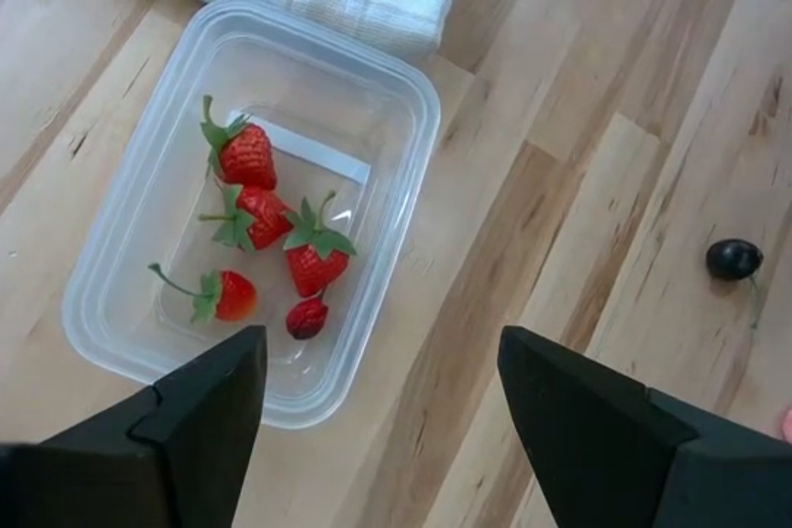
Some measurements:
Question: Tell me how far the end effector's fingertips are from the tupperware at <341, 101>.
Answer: About 200mm.

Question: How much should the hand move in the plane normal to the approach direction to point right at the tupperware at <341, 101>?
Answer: Aligning the claw with the tupperware at <341, 101> in the tool frame takes 16mm to the left and 52mm up.

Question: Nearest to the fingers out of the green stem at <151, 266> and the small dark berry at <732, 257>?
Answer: Looks like the green stem.

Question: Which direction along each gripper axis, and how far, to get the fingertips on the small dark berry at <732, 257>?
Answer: Shift 214mm to the right, 33mm down and 166mm forward.

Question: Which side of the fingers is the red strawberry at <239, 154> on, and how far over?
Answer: 63mm to the left.

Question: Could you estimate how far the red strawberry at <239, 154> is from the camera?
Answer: That's 228mm.

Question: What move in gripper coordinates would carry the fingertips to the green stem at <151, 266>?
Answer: In the tool frame, the offset from the fingertips to the green stem at <151, 266> is 111mm to the left, 26mm down and 130mm forward.

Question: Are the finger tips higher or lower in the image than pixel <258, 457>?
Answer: In the image, the finger tips appear higher than pixel <258, 457>.

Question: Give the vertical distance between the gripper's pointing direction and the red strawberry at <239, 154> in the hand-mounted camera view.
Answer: Nudge it 29mm up.

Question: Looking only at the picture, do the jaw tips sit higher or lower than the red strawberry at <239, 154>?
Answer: The jaw tips are lower in the picture.

